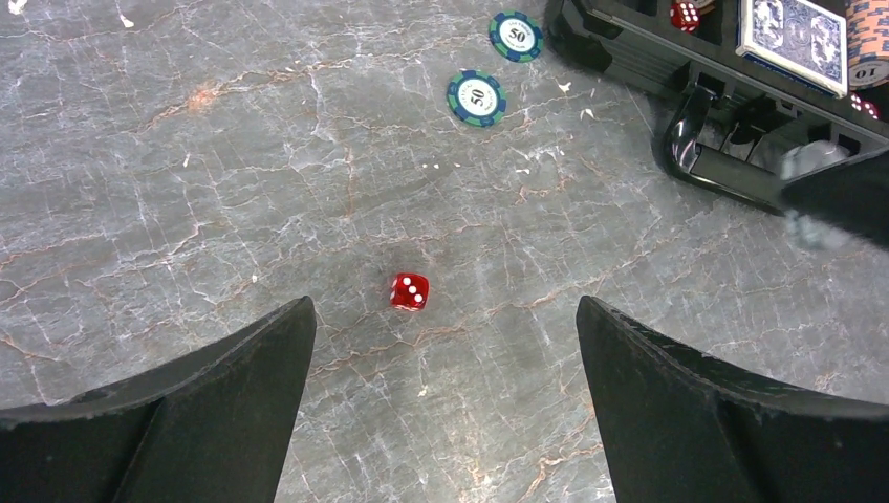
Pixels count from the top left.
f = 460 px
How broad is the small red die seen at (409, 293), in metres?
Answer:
Around 0.019 m.
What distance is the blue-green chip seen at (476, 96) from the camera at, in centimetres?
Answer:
Around 29.4 cm.
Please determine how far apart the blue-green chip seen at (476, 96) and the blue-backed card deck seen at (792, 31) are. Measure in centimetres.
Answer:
Around 22.7 cm.
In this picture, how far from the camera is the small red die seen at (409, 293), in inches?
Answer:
Around 9.3 in.
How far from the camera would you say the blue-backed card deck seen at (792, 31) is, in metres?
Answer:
Around 0.312 m.
